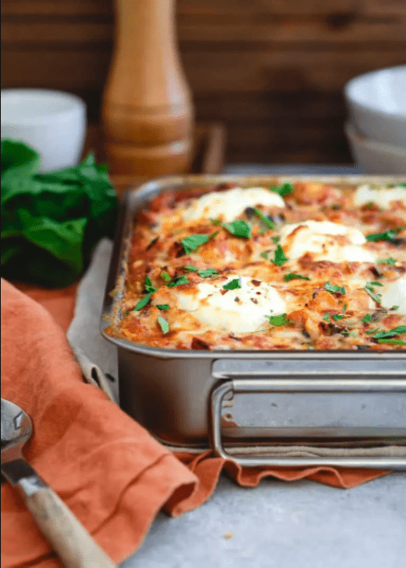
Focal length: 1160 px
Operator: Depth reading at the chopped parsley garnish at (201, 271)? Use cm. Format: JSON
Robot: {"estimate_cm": 78.7}
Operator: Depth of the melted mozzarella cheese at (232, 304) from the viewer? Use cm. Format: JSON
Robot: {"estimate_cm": 73.1}
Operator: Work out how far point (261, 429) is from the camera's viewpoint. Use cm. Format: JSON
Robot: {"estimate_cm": 68.6}
